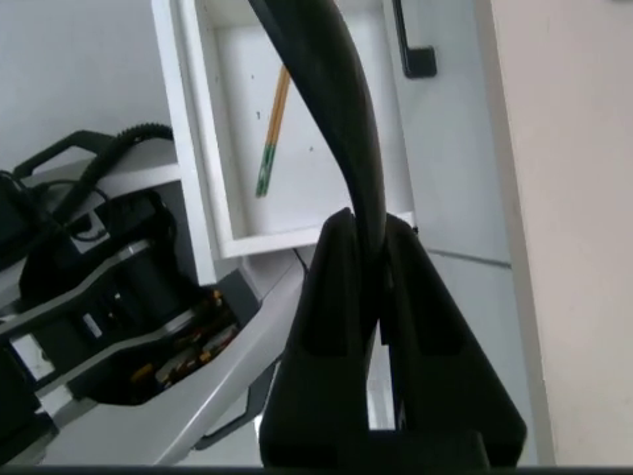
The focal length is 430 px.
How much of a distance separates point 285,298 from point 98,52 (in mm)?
690

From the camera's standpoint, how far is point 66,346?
708 mm

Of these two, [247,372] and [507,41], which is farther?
[247,372]

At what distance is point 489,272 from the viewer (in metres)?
0.27

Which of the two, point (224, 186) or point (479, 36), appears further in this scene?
point (224, 186)

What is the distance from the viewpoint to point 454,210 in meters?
0.31

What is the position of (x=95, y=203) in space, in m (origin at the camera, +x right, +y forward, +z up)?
(-0.367, 0.731, 0.056)

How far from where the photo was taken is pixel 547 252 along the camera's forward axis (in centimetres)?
18.3

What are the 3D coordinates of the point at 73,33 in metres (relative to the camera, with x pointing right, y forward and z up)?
(-0.526, 0.948, 0.442)

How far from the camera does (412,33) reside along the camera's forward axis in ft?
1.11

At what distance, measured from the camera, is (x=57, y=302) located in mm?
669

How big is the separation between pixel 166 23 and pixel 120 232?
0.44 metres

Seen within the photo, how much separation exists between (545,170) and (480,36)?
6.8cm

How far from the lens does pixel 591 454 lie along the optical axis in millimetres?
188

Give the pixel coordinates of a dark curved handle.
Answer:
(332,91)

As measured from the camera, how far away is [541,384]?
189 mm

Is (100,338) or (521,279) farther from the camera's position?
(100,338)

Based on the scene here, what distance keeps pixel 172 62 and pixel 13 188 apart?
1.430ft
